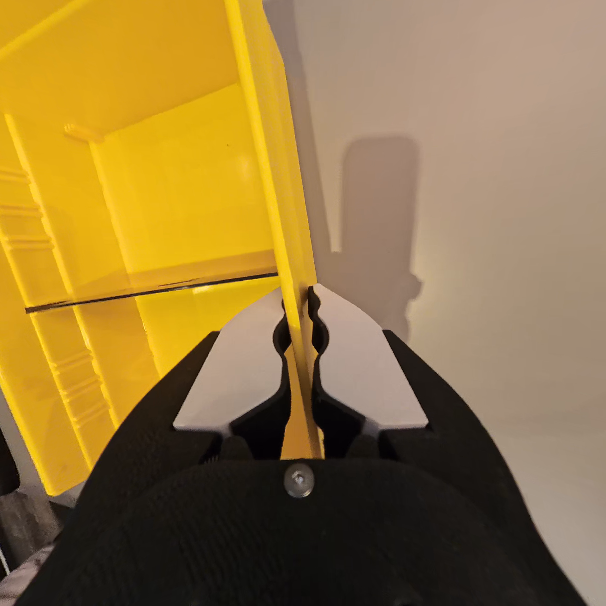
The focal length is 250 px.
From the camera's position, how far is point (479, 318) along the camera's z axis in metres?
0.175

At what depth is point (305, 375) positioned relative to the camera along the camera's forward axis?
114 mm

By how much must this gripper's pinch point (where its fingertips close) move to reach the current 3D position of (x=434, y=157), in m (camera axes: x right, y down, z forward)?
(0.084, -0.085, 0.015)

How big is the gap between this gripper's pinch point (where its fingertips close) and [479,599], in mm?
122

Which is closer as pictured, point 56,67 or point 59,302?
point 56,67

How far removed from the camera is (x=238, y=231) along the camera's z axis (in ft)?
0.647

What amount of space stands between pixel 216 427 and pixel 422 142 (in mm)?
190

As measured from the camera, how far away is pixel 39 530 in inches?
79.37

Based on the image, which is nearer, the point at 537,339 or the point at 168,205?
the point at 537,339

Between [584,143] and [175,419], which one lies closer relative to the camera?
[175,419]

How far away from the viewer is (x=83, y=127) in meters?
0.197

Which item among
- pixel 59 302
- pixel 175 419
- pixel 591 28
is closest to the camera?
pixel 175 419

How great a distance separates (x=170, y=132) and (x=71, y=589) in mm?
242

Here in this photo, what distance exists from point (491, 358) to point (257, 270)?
0.181 meters

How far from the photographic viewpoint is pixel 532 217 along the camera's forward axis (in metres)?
0.154

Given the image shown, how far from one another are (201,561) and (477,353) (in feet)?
0.649

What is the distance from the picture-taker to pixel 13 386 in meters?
0.170

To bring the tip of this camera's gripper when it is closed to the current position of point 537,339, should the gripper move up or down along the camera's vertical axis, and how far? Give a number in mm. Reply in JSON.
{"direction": "down", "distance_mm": 31}

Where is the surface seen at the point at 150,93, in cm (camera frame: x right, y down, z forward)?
(-10.5, -14.4, 17.5)

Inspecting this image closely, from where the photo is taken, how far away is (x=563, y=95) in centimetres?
13.8

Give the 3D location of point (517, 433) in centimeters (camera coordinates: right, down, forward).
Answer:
(15.6, 9.5, 18.5)

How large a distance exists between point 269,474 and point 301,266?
9.4 cm

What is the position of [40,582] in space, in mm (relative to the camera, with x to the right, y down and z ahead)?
(-43, 46, 41)

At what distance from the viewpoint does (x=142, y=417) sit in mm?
66

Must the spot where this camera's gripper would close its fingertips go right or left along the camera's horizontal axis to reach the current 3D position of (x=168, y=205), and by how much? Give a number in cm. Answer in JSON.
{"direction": "left", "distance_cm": 10.8}

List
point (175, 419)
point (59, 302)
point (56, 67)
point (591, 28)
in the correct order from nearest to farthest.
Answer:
point (175, 419), point (591, 28), point (56, 67), point (59, 302)
